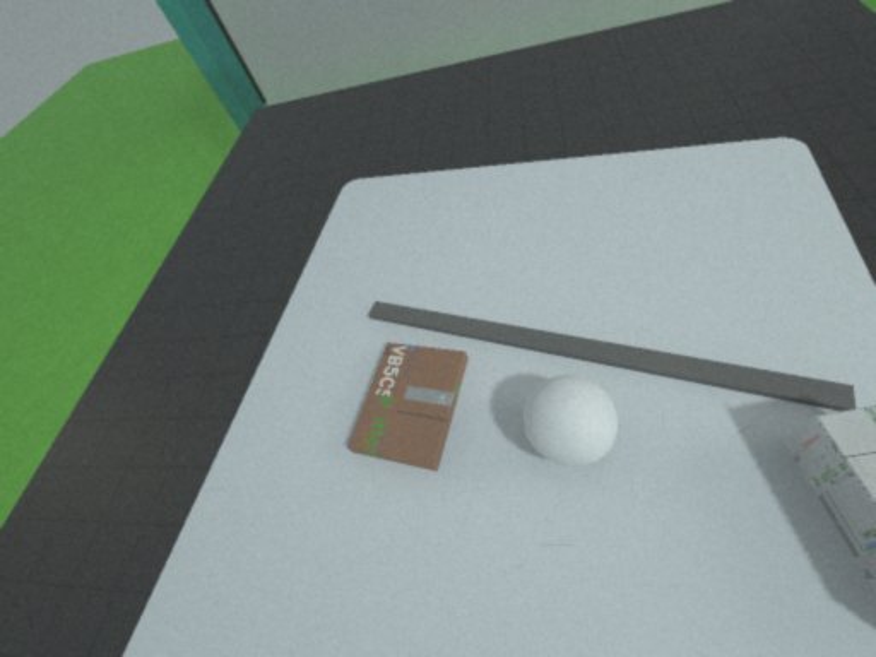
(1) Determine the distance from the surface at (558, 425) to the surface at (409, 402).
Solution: approx. 9cm
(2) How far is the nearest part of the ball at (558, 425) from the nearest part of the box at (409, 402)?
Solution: approx. 4cm
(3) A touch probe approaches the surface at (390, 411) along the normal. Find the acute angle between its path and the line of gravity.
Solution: approx. 0°
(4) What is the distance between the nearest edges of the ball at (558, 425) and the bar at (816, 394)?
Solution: approx. 3cm
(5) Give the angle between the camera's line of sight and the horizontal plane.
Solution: approx. 52°
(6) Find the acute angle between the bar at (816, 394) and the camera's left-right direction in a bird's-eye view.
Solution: approx. 22°
